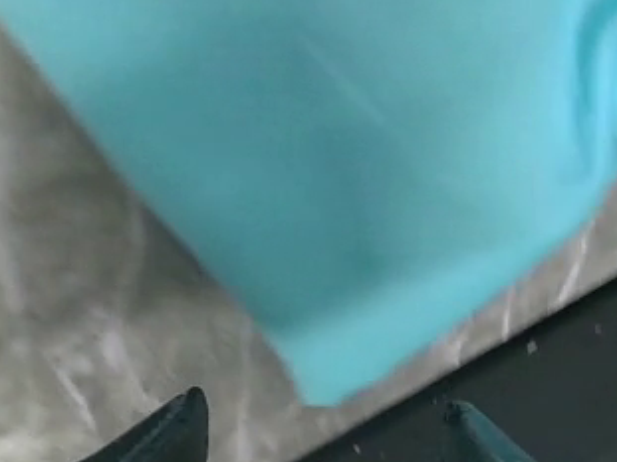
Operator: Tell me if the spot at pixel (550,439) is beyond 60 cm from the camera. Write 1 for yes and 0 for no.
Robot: 0
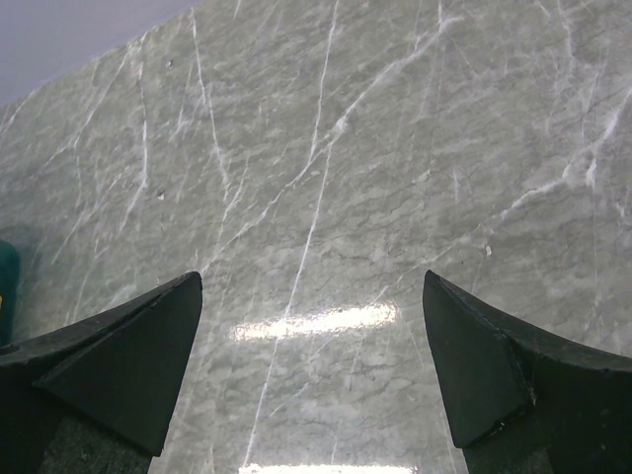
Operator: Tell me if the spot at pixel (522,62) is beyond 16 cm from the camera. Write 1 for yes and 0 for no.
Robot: 1
